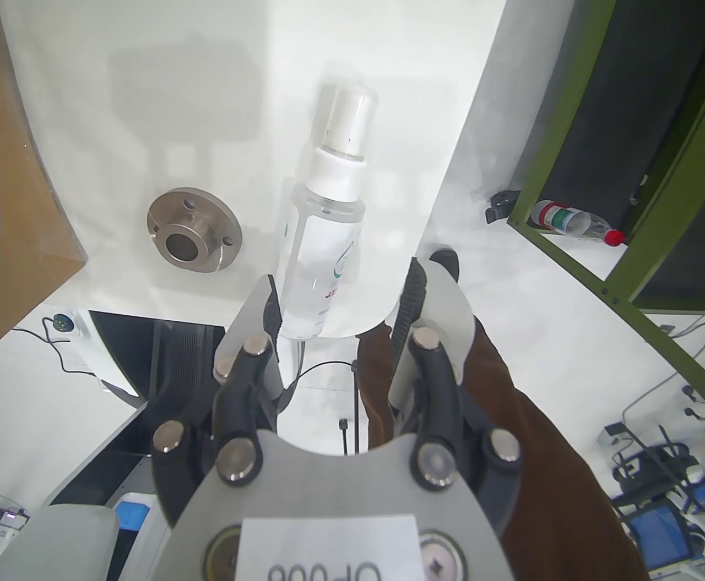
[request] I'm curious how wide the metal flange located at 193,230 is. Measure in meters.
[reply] It measures about 0.048 m.
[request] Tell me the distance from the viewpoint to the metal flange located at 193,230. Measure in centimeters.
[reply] Close to 14.7 cm.
